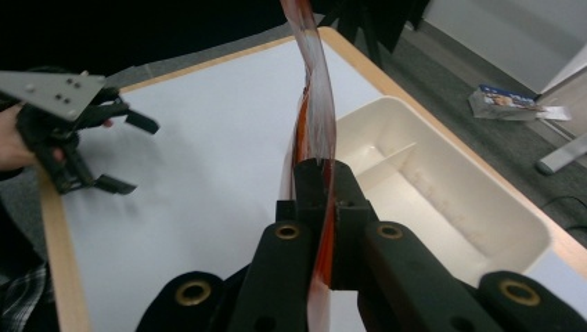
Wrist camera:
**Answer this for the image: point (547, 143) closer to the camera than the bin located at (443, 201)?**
No.

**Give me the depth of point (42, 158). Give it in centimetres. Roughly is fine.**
Maybe 30 centimetres.

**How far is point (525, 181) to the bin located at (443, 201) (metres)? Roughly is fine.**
Roughly 1.15 metres.

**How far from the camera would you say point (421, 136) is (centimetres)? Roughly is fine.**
It's about 38 centimetres away.

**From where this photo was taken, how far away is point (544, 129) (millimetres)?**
Somewhere near 1409 millimetres.

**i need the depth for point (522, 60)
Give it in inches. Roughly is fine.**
The depth is 56 inches.

